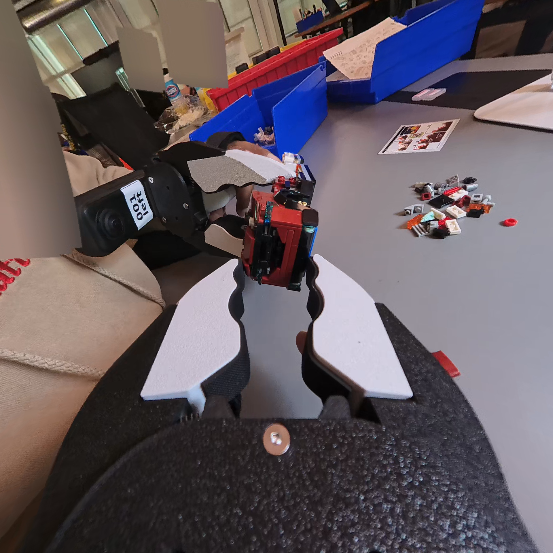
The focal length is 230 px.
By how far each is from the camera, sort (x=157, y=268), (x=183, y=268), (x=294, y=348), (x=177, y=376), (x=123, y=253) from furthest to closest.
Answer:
1. (x=157, y=268)
2. (x=183, y=268)
3. (x=123, y=253)
4. (x=294, y=348)
5. (x=177, y=376)

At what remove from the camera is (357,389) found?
0.063 m

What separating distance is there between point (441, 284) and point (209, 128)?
1.820 feet

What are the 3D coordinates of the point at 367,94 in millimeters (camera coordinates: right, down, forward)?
(202, -406, 517)

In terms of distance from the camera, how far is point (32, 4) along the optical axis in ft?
12.295

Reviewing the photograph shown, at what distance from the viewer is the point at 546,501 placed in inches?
4.08

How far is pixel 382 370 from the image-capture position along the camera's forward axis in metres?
0.068

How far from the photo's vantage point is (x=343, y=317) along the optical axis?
86mm

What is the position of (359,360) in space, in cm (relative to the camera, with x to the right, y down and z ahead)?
(2.5, 2.6, 7.1)

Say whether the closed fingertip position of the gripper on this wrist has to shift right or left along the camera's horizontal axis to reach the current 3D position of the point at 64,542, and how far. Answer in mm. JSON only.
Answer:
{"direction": "left", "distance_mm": 34}

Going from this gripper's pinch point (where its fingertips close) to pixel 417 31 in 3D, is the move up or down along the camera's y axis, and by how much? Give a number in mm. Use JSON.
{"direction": "up", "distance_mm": 475}

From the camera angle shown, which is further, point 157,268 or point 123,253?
point 157,268

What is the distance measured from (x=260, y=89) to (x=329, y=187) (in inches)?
18.04

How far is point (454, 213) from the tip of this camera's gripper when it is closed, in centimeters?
20.0

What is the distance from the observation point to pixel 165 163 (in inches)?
8.02

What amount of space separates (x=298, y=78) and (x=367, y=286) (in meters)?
0.599

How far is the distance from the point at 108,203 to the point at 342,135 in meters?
0.449

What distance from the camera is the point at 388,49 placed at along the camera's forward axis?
0.458 meters

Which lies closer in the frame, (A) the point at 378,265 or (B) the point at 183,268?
(A) the point at 378,265

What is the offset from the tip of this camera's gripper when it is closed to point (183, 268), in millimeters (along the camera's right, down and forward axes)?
(-136, -3, 196)

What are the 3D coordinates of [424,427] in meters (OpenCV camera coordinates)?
(0.035, 0.036, 0.055)

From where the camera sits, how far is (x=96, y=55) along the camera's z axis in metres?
4.084

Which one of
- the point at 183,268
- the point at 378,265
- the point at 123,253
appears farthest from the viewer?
the point at 183,268

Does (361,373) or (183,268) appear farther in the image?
(183,268)

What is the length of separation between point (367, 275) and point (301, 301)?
0.067 meters

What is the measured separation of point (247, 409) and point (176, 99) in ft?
5.366

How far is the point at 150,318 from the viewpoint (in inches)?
9.51
